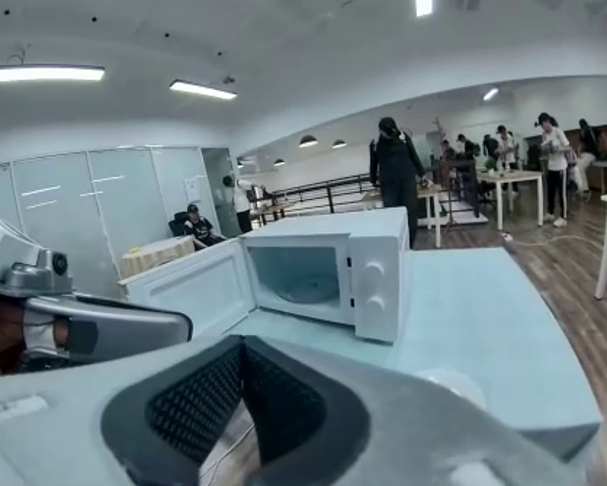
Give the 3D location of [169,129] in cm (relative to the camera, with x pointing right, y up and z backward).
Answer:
(-216.8, 191.8, -289.5)

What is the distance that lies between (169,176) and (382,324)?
360.0 cm

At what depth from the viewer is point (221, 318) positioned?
21.49 inches

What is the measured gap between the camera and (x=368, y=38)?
2.640 metres

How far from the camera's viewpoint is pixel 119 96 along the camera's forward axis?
6.927 feet

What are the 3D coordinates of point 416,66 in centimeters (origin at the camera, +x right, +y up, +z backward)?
(182.1, 251.6, -263.9)

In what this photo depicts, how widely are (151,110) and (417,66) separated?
13.834 feet

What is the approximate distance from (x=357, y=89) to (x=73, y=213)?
14.760 ft

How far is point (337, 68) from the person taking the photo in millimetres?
3009

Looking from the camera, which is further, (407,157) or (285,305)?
(407,157)

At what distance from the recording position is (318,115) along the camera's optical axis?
343.1 centimetres

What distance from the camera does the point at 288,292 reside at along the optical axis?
661 millimetres

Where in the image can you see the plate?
[447,383]

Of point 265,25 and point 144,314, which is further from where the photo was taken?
point 265,25

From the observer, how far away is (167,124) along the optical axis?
286.6 centimetres

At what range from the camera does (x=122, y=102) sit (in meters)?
2.167

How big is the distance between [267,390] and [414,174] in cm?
282.4

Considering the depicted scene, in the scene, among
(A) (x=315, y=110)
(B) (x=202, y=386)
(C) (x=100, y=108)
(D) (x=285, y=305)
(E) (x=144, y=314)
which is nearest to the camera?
(B) (x=202, y=386)
